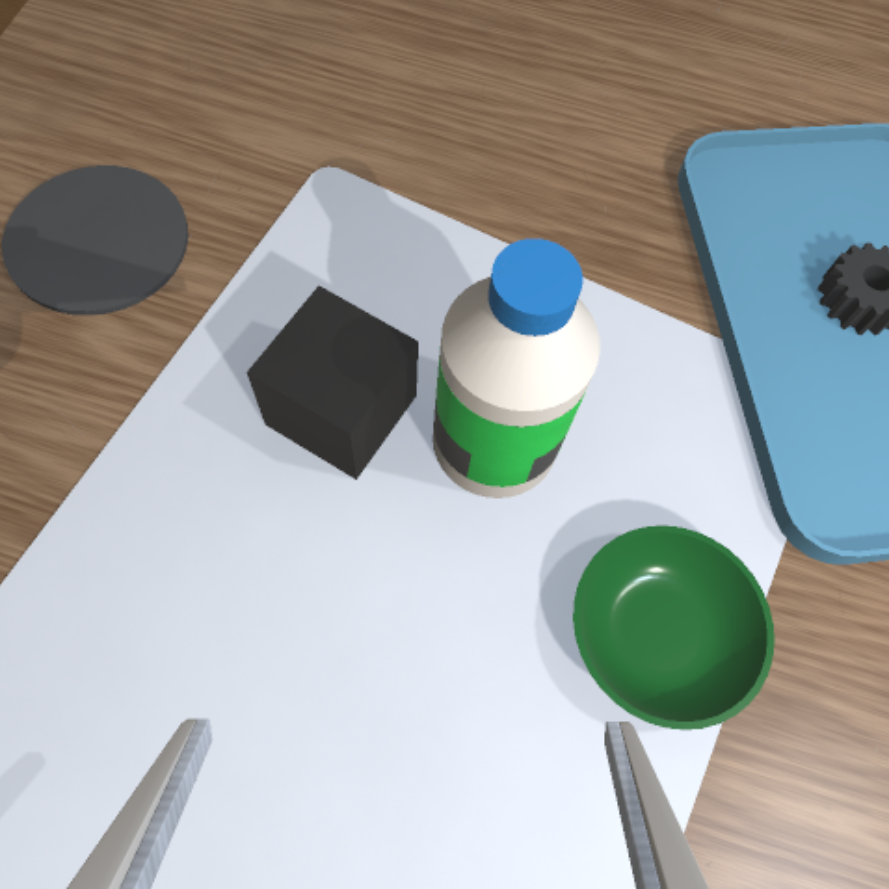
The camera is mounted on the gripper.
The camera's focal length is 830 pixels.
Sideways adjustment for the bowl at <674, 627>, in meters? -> right: 0.099 meters
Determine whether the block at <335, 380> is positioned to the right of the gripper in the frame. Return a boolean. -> false
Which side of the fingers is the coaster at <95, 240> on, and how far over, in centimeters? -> left: 18.0 centimeters
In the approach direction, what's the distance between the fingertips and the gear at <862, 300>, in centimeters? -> about 30.2 centimeters
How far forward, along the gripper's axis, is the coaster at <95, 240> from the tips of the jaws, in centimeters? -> about 31.8 centimeters
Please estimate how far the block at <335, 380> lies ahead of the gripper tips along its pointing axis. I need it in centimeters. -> about 21.9 centimeters
